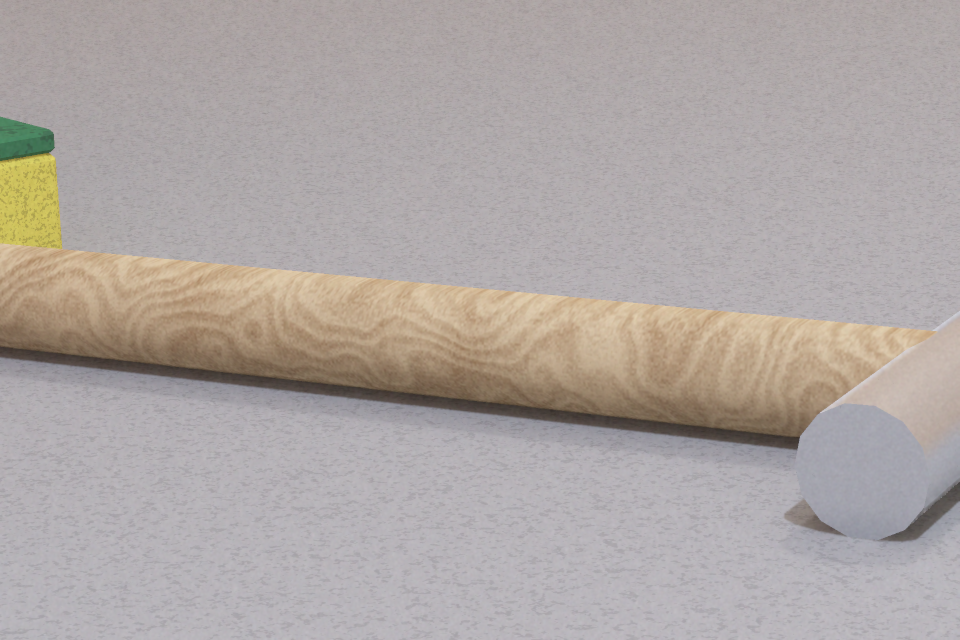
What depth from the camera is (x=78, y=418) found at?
0.646 meters

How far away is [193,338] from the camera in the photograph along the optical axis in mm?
665

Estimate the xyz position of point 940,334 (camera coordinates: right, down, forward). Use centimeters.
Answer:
(9.3, 0.3, 58.8)

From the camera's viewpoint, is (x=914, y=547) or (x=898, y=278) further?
(x=898, y=278)

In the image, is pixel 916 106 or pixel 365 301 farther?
pixel 916 106

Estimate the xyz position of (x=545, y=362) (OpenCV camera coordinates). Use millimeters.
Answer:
(14, 9, 622)

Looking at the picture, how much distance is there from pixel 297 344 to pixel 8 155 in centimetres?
16.5

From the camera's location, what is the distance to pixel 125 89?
105.2cm

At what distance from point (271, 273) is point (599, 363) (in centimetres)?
8.9

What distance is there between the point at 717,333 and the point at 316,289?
0.098m

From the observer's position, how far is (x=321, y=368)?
2.138 ft

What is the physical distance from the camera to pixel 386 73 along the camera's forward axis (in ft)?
3.492

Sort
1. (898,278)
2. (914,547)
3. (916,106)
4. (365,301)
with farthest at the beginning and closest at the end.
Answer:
1. (916,106)
2. (898,278)
3. (365,301)
4. (914,547)

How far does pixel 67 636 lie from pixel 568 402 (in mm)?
149

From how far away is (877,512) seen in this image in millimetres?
546

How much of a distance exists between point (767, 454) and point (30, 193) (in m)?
0.268

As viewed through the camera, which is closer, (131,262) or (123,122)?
(131,262)

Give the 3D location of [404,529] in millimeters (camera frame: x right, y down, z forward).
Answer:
(-15, 41, 564)

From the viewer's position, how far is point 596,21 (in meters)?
1.164

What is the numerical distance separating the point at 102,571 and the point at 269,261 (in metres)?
0.246

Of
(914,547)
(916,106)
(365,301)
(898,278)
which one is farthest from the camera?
(916,106)

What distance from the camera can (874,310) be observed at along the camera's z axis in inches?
28.01

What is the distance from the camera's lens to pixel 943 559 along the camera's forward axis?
1.760 ft
